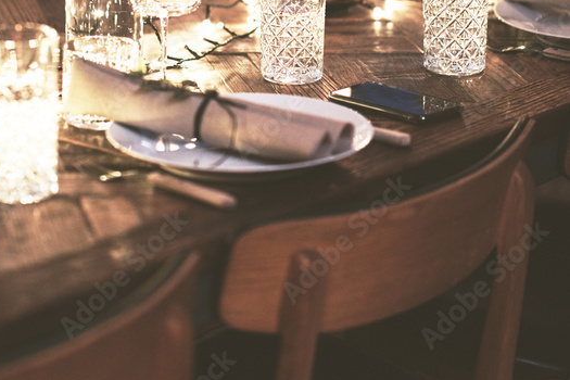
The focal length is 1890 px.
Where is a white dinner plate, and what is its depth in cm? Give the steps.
Location: (232, 161)
Edge pixels: (119, 150), (371, 135)
Size in the image = √((371 − 119)² + (150 − 135)²) = 252 px
True size ≈ 22.6 cm
Depth = focal length × true size / size in the image = 1890 × 22.6 / 252 = 169.5 cm
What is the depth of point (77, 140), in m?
1.738
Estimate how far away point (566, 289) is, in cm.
196.8
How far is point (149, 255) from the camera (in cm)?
157.1
